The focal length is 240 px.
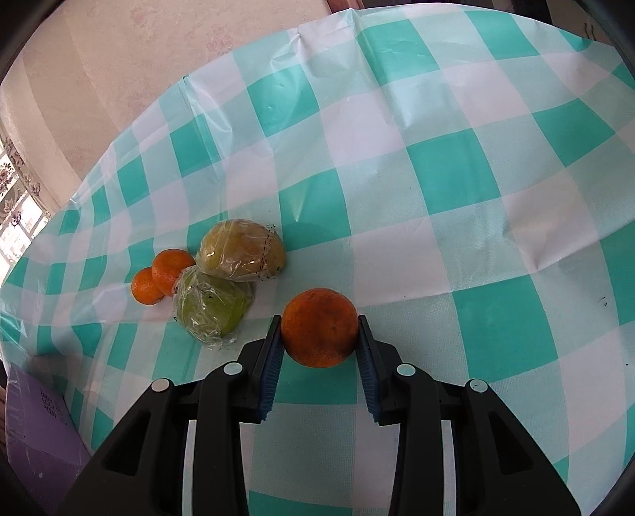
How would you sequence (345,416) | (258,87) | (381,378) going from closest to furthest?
(381,378)
(345,416)
(258,87)

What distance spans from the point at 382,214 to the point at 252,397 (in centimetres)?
14.2

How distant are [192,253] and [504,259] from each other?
10.55 inches

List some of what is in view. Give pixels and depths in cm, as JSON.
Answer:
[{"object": "orange", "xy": [320, 326], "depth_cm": 10.0}]

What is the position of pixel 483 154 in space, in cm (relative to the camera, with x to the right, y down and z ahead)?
(11.8, -7.7, 13.2)

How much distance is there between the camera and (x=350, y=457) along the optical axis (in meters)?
0.089

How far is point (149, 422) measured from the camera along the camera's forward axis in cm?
4.6

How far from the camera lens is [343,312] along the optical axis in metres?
0.106

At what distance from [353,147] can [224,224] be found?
4.48 inches

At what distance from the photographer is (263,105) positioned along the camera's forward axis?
0.187m

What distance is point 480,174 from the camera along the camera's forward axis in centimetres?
13.5

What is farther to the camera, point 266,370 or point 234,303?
point 234,303

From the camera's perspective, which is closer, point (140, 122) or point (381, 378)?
point (381, 378)

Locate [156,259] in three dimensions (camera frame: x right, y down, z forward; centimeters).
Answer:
(-14.9, -0.3, 18.7)

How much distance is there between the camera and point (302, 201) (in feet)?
0.641

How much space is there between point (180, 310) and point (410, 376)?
14.7cm

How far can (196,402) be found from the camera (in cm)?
6.3

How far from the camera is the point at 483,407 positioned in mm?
52
